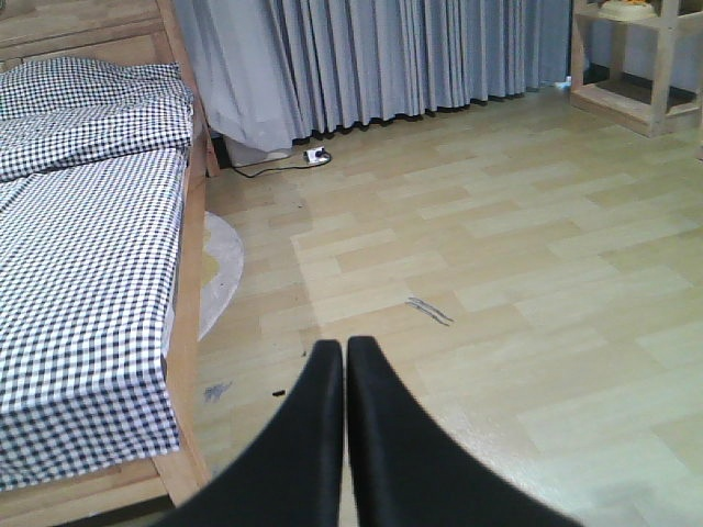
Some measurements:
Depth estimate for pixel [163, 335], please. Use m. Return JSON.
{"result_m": 0.967}

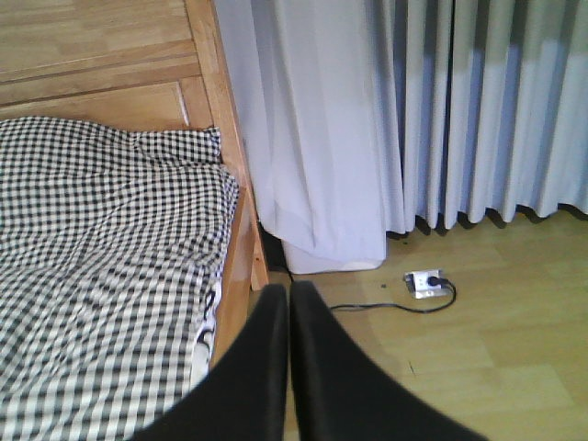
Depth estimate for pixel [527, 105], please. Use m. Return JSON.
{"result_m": 1.457}

